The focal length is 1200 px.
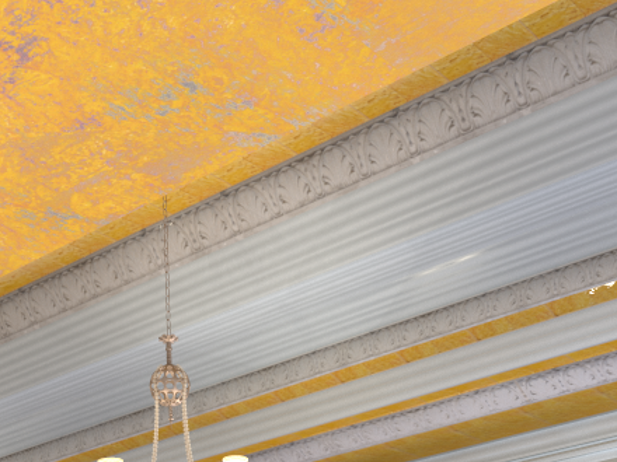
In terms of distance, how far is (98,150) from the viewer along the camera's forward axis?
2.91 meters

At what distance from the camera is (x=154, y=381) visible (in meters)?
5.79

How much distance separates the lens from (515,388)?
21.2 ft

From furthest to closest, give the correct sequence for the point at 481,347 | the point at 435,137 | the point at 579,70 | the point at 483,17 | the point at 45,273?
the point at 45,273
the point at 481,347
the point at 435,137
the point at 579,70
the point at 483,17

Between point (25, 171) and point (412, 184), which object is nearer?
point (25, 171)

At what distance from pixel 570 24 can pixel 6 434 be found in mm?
4745

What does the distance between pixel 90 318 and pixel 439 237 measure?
231 cm

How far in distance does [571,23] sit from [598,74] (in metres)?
0.24

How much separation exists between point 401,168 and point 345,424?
1.63m

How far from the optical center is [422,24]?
2.59 m

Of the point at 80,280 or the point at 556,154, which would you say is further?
the point at 80,280

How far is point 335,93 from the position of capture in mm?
2775

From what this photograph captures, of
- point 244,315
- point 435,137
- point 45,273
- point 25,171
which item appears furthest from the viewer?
point 45,273

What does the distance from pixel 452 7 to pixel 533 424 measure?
4671mm

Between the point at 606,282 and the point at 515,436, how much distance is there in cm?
143

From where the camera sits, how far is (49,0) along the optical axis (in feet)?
8.01

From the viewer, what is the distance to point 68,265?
734 cm

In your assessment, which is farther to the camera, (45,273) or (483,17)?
(45,273)

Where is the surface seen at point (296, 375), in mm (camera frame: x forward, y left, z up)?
(6970, 62, -800)

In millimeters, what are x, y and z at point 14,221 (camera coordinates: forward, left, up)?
(3186, 748, 24)

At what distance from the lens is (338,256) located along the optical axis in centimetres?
643

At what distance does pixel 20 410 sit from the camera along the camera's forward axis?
8.12 m

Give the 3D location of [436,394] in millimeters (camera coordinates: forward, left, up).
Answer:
(6607, -702, -858)
